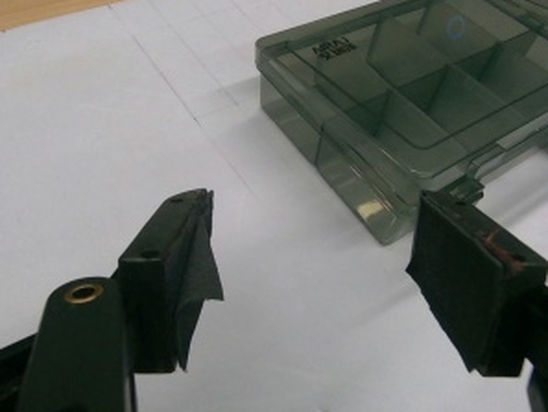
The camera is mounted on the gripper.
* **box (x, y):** 443,91
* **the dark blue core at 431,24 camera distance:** no dark blue core in this image
